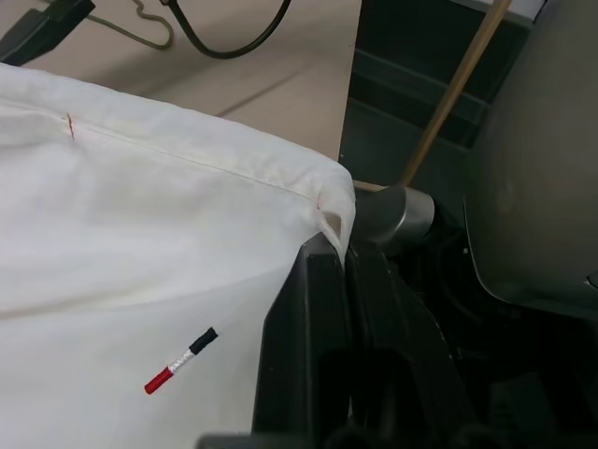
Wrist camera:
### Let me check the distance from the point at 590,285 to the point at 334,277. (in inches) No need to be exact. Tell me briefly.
It comes to 7 inches.

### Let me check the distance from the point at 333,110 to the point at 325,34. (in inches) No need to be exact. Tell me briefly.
It comes to 5 inches.

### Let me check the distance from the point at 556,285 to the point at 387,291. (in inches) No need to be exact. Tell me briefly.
It comes to 7 inches.

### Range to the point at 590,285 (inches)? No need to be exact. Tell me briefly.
The point at 590,285 sits about 7 inches away.

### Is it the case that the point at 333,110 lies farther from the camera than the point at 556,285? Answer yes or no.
Yes

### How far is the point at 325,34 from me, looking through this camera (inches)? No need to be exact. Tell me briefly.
17 inches from the camera.

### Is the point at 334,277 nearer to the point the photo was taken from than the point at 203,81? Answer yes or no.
Yes

